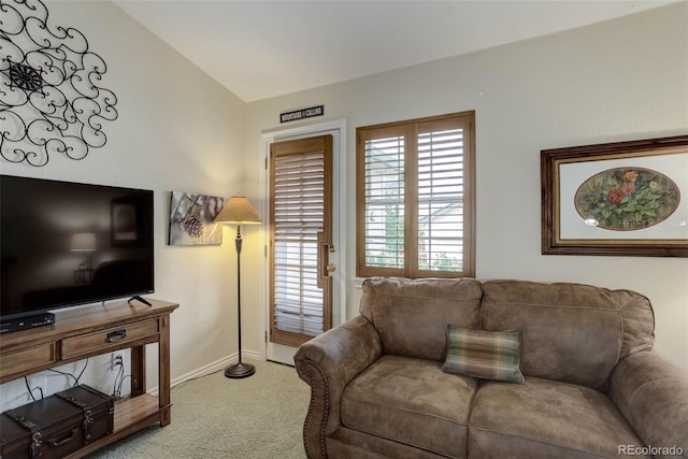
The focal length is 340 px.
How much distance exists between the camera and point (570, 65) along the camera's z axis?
2227 millimetres

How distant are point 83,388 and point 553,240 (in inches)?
123

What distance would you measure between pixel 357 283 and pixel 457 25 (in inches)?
80.6

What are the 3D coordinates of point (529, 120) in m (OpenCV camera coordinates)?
(1.28, -0.75, 2.34)

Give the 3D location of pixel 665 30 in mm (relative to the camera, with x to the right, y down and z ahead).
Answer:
(1923, -1188, 2014)

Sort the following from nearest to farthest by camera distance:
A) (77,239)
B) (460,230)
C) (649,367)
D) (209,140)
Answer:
(649,367) < (77,239) < (460,230) < (209,140)

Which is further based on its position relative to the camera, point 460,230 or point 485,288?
point 460,230

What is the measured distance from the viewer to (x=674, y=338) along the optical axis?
6.64 feet

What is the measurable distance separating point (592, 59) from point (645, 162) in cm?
74

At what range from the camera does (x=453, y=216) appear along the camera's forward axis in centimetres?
257

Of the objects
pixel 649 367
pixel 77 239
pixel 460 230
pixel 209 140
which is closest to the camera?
pixel 649 367

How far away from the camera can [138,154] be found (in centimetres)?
254

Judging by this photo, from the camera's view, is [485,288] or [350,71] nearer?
[485,288]

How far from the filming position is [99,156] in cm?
231

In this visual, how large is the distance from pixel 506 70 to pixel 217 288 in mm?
3027

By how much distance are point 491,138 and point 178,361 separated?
10.0 feet

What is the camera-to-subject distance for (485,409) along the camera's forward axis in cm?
151

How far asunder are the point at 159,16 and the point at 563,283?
3331 millimetres

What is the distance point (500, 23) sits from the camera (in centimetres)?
221

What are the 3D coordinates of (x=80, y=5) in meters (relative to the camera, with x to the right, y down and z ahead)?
(-1.73, -1.46, 2.21)

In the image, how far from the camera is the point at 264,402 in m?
2.53

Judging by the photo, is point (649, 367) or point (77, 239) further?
point (77, 239)

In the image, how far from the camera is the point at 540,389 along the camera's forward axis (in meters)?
1.70
